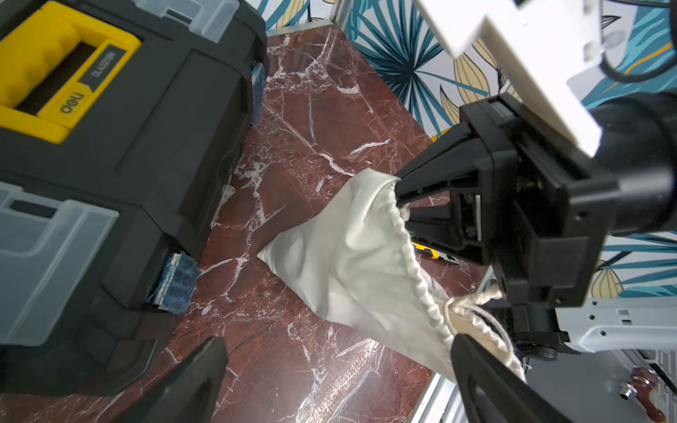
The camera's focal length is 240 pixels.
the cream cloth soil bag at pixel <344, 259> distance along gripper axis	7 centimetres
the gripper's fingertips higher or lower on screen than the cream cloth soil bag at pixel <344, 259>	lower
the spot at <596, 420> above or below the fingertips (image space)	below
